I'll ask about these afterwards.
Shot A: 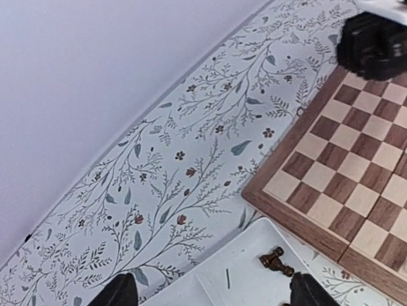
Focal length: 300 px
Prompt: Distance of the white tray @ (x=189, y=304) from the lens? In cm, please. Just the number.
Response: 33.4

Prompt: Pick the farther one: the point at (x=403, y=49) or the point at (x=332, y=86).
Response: point at (x=332, y=86)

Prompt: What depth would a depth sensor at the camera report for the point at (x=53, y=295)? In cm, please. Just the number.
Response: 43.0

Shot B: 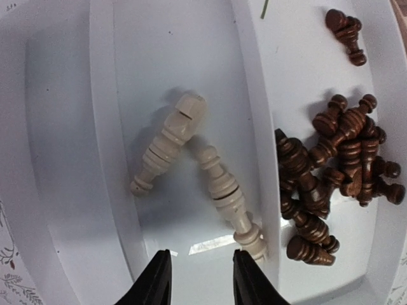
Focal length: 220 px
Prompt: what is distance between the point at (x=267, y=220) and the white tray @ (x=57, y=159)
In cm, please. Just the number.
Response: 14.1

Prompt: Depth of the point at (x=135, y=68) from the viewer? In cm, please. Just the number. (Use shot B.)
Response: 12.1

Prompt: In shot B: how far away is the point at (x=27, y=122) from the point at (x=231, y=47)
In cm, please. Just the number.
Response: 15.1

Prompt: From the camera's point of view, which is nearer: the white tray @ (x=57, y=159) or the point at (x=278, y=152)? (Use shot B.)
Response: point at (x=278, y=152)

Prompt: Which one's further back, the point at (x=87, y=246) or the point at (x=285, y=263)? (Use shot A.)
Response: point at (x=87, y=246)

